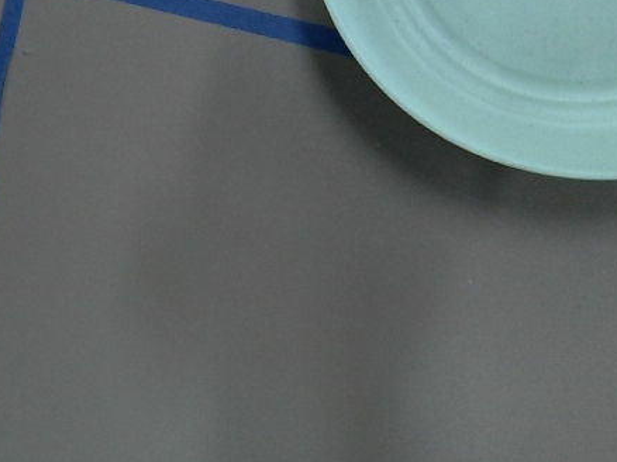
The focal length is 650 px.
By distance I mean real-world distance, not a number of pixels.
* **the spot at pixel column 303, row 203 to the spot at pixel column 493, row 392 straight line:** 120 millimeters
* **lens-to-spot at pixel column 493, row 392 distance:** 297 millimeters
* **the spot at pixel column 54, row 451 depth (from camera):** 320 millimeters
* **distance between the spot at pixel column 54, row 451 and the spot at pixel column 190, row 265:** 122 millimeters
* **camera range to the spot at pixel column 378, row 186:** 294 millimeters
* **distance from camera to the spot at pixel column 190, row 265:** 306 millimeters
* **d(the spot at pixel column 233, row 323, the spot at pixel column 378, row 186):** 93 millimeters
